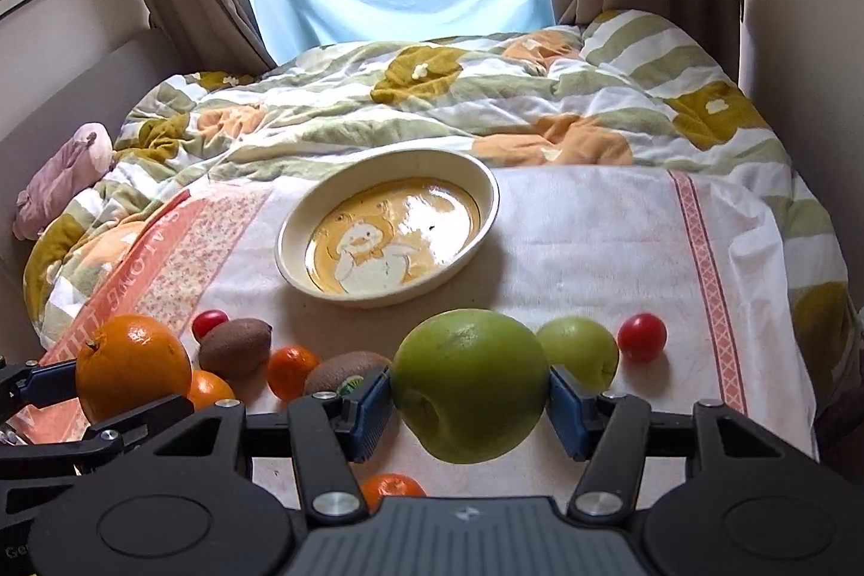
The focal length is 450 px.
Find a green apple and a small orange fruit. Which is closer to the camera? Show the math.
Green apple: at (470, 372), depth ~ 11.9 cm
Small orange fruit: at (291, 364), depth ~ 28.0 cm
Compare the depths: 11.9 < 28.0
Answer: green apple
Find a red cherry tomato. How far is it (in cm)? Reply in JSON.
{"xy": [640, 339], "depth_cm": 26.1}
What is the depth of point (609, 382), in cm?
24.0
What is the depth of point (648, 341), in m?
0.259
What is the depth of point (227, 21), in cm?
133.0
